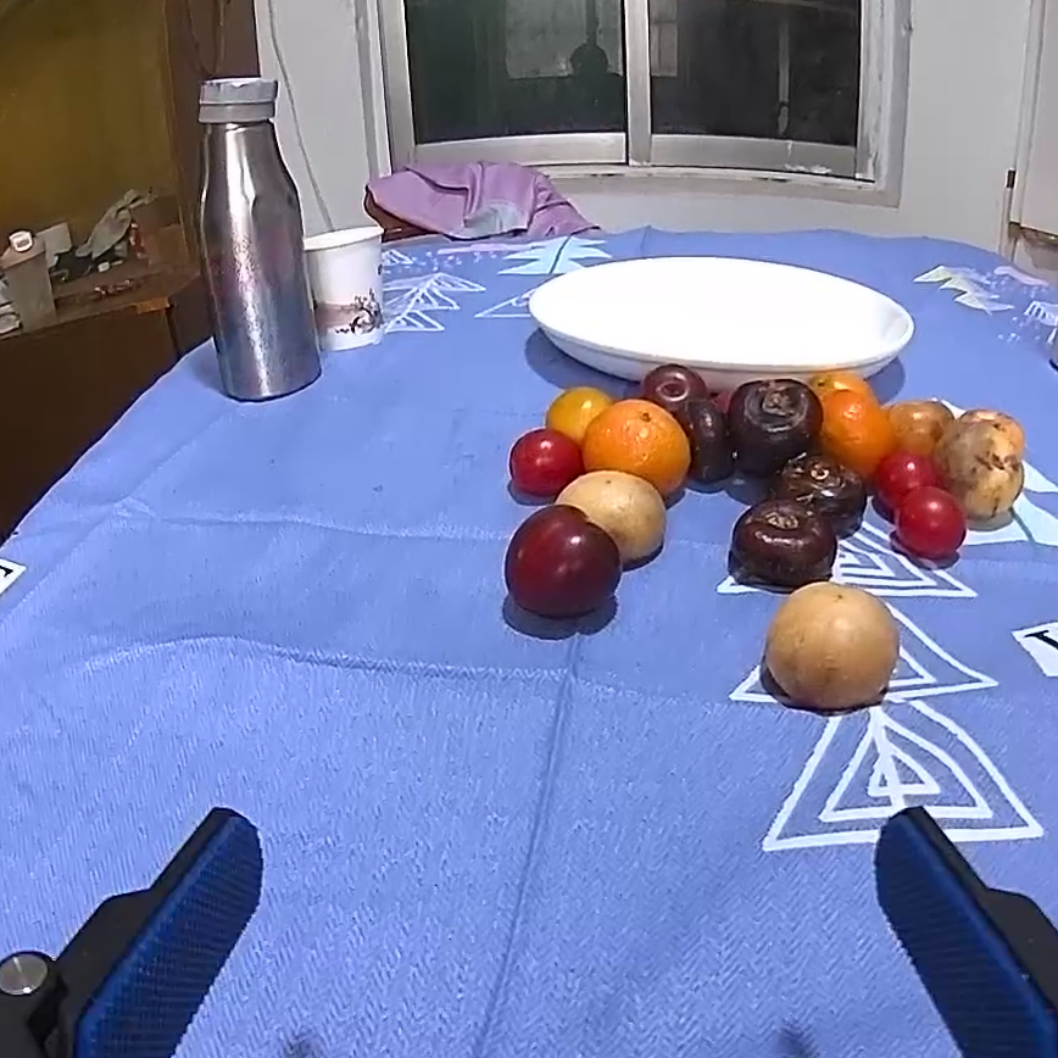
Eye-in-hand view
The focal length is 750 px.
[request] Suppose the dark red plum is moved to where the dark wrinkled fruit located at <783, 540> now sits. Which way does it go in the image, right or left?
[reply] right
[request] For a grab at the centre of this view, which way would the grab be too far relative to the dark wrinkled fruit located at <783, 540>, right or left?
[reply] left
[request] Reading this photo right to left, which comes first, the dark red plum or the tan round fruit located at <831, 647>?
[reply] the tan round fruit
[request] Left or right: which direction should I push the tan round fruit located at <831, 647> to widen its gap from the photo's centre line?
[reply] right
